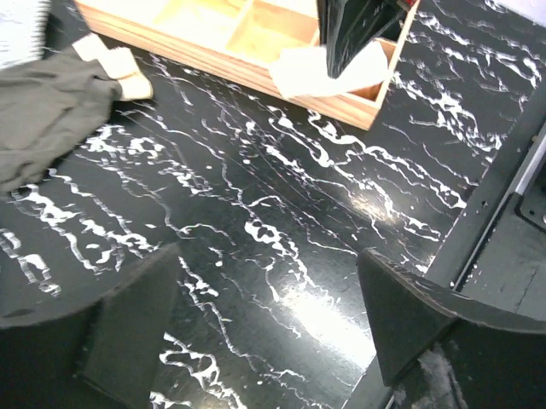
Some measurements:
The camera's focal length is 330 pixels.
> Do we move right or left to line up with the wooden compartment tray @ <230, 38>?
left
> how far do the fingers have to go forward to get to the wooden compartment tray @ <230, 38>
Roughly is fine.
39 centimetres
